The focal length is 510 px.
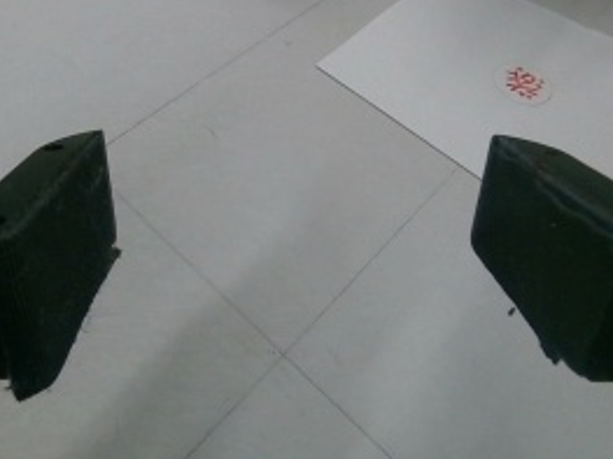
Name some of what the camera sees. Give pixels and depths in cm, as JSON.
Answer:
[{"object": "imprint", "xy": [525, 80], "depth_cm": 21.2}]

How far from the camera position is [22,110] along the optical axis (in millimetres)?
171

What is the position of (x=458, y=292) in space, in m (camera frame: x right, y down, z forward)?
(0.046, 0.019, 0.161)

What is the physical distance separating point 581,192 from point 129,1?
19.3 centimetres

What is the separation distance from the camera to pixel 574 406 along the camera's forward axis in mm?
149

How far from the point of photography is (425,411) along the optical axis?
142 mm

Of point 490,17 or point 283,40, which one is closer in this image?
point 283,40

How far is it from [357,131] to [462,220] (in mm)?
48

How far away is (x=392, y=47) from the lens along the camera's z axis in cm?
21.1

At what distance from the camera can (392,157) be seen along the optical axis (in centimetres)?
18.4

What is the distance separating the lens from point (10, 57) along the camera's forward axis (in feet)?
0.598

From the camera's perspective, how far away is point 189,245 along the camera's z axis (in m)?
0.156

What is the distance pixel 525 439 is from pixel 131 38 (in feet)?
0.631

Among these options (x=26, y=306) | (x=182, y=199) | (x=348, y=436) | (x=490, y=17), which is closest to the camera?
(x=26, y=306)

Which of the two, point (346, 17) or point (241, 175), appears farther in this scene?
point (346, 17)

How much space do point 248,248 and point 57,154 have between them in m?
0.077

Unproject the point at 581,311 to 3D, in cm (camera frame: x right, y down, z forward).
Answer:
(4.2, 1.2, 8.2)

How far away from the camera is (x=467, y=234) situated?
0.172m
